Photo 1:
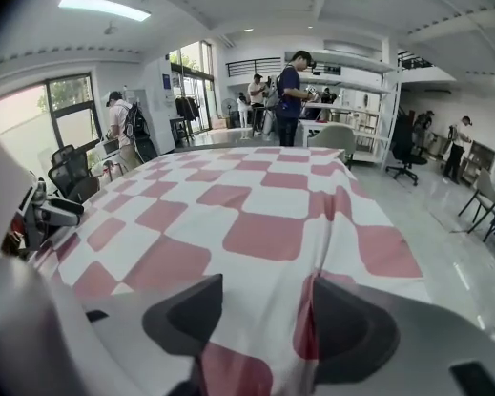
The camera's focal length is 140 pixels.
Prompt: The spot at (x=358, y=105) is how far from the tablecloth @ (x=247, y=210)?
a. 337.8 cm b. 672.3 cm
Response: b

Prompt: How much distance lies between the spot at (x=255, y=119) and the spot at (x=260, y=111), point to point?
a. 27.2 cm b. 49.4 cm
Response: a

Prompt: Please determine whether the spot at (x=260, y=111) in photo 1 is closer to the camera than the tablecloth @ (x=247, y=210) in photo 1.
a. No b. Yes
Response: a

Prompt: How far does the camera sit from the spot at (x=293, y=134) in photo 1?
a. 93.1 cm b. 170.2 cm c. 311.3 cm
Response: b

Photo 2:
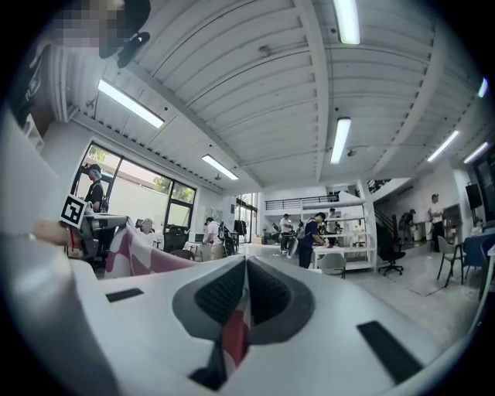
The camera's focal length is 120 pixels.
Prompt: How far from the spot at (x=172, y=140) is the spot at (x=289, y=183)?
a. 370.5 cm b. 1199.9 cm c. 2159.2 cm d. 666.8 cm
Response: a

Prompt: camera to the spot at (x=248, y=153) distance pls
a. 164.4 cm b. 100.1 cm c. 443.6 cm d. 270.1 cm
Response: d

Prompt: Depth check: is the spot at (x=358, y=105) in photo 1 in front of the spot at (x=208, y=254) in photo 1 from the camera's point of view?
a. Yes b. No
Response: b

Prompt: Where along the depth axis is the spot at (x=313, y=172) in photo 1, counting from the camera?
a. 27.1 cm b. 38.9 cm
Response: a

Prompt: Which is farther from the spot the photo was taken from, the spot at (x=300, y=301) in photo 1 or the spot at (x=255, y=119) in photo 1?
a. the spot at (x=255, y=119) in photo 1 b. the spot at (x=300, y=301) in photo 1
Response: a

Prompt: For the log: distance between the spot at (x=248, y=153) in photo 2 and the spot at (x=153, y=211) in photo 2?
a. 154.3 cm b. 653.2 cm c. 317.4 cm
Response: c

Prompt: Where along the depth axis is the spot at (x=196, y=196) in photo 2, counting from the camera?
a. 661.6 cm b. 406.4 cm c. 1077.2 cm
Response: b

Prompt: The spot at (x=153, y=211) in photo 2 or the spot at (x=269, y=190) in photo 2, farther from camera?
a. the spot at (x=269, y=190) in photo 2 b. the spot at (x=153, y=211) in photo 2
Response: a

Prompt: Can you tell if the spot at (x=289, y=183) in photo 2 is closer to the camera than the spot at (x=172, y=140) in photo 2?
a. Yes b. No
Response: b

